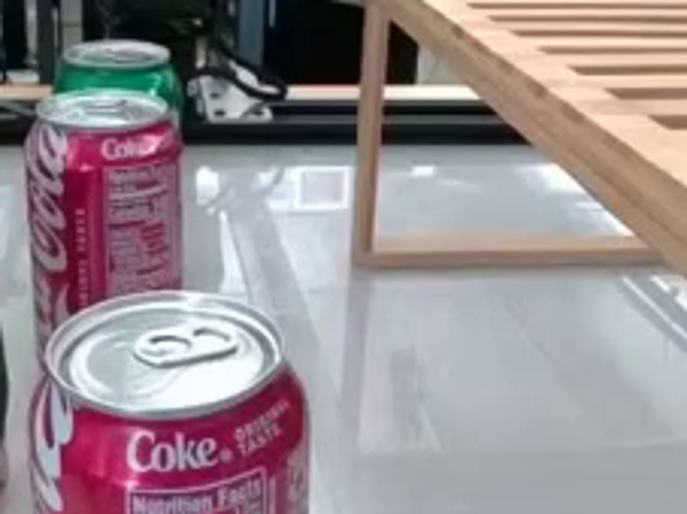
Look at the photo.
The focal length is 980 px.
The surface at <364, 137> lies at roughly 54.6 cm from the camera.
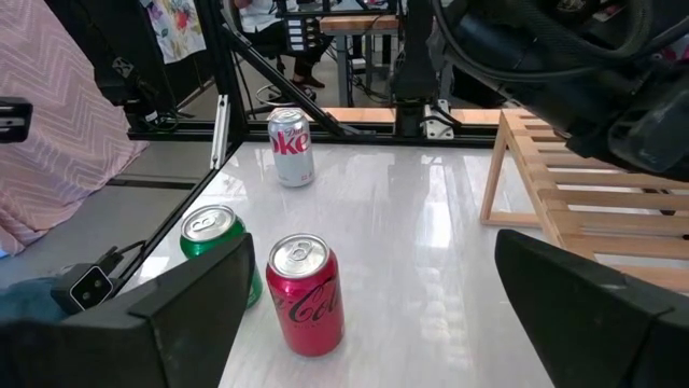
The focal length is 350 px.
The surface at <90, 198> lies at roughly 225.5 cm from the camera.
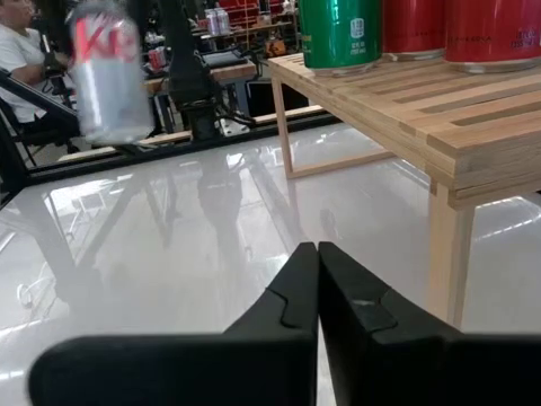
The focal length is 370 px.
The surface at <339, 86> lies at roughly 25.8 cm from the camera.
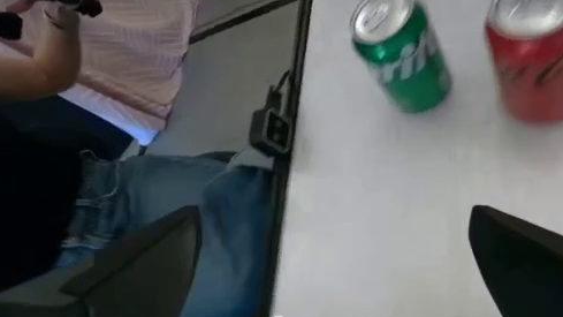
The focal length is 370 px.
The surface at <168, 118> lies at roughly 233.7 cm from the camera.
